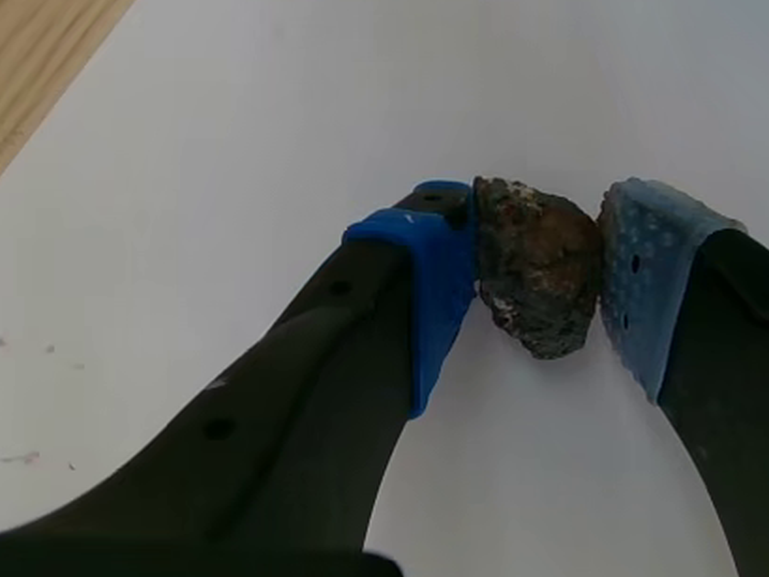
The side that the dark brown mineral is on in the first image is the right.
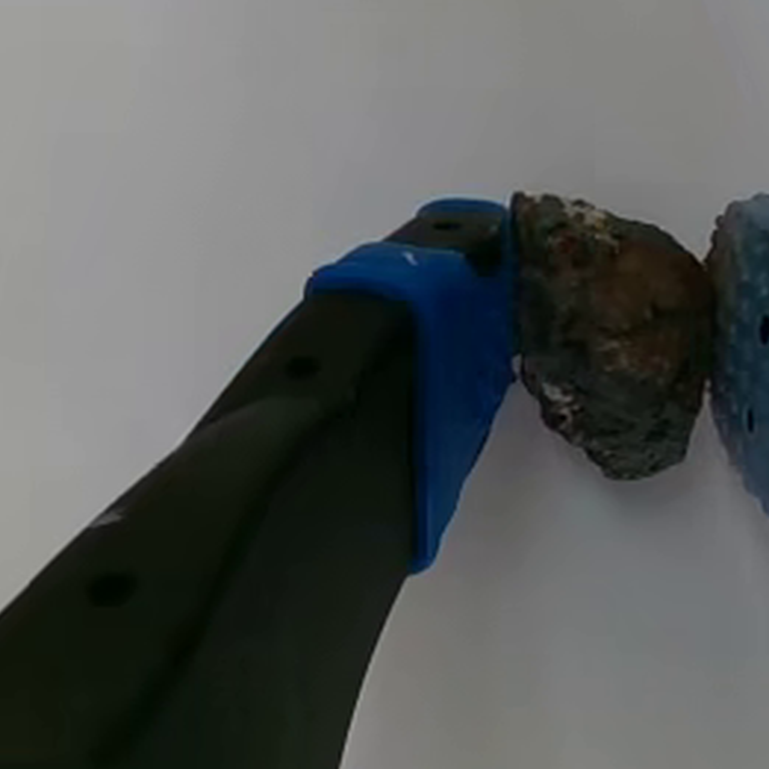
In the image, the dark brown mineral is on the right.
